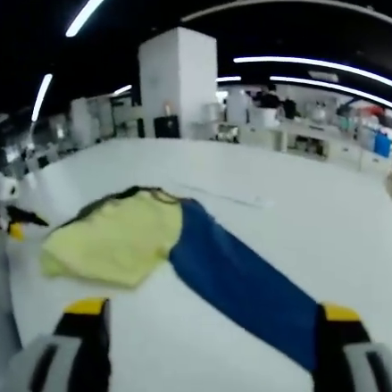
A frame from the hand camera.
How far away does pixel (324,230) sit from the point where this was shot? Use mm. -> 330 mm from the camera.
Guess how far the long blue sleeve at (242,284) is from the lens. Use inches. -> Somewhere near 9.8 in.
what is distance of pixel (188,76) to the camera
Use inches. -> It's 102.7 in away.
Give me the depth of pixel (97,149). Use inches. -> Somewhere near 56.1 in.
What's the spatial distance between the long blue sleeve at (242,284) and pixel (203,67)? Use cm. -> Estimated: 346.3 cm.
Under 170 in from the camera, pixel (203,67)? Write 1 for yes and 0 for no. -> 1
